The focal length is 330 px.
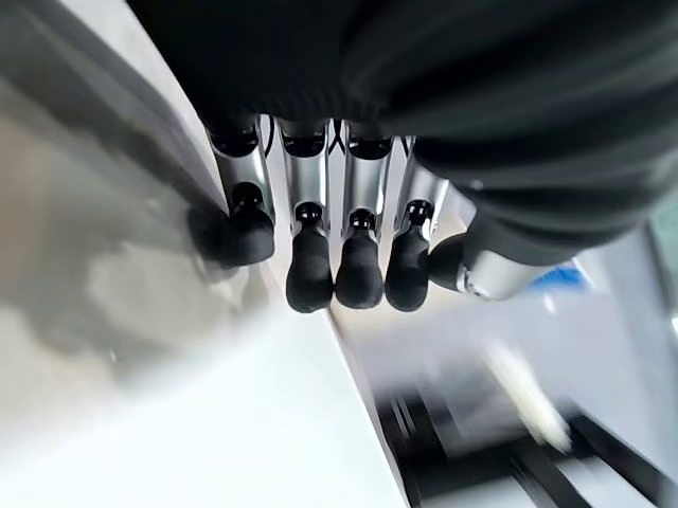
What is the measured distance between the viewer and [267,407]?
153mm

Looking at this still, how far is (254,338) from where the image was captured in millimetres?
148

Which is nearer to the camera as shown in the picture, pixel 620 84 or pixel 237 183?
pixel 620 84

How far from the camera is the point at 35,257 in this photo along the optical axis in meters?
0.068

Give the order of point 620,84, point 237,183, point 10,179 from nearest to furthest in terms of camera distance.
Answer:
point 620,84, point 10,179, point 237,183

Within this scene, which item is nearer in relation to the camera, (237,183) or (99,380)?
(99,380)

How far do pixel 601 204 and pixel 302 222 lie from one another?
9.9 centimetres

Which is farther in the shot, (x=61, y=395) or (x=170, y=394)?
(x=170, y=394)

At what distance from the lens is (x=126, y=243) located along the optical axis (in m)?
0.090

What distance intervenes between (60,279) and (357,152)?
0.094 meters

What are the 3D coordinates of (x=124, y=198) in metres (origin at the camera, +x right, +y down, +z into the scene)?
(-0.062, -0.021, 0.093)

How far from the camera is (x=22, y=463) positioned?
0.195 ft

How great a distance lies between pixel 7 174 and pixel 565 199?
4.33 inches

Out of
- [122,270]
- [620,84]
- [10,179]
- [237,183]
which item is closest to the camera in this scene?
[620,84]

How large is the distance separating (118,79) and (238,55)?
0.241 feet

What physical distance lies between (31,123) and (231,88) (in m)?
0.047

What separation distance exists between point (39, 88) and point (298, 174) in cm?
7.4

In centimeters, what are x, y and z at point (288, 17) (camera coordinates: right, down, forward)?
(-1.0, -4.3, 5.5)

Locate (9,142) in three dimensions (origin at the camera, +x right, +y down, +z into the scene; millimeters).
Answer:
(-70, -27, 67)

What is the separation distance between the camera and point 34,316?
0.066 meters

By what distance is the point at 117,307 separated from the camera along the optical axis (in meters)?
0.083

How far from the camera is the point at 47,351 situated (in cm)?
6.6

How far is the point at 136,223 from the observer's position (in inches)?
3.75
